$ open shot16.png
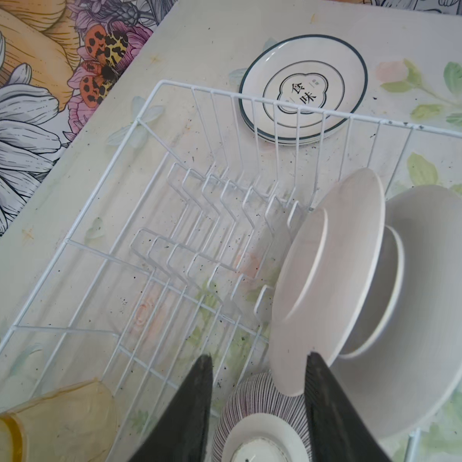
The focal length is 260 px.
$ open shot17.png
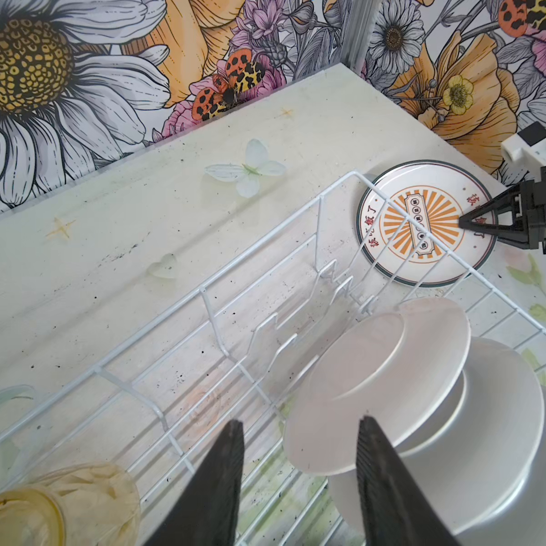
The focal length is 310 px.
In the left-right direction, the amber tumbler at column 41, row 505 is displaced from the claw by 14.6 centimeters to the left.
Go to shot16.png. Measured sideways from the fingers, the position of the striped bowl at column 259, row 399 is 0.2 centimeters to the right.
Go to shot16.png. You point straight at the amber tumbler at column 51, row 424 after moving 18.0 centimeters to the left and 16.3 centimeters down.
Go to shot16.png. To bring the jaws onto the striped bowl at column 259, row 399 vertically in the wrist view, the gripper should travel 13.8 centimeters down.
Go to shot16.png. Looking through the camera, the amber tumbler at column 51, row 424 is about 22.8 centimeters away.
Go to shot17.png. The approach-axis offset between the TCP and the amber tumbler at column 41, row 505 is 3.8 centimeters.
